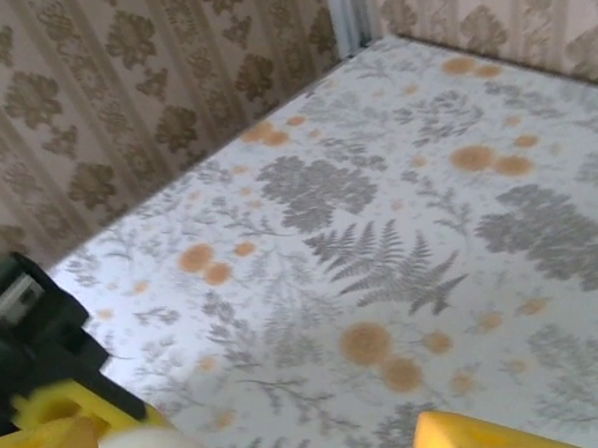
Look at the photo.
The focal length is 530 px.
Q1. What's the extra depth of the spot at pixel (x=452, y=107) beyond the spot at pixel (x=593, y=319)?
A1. 8.9 inches

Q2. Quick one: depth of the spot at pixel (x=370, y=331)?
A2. 17.5 inches

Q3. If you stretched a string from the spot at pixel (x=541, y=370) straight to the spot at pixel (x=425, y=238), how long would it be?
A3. 6.2 inches

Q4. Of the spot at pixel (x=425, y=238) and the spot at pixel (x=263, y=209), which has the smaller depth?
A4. the spot at pixel (x=425, y=238)

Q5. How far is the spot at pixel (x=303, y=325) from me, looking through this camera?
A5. 18.4 inches

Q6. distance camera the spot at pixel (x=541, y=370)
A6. 15.2 inches

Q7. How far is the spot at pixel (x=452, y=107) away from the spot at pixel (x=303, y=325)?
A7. 12.9 inches

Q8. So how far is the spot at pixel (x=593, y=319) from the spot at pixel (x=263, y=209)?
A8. 12.9 inches

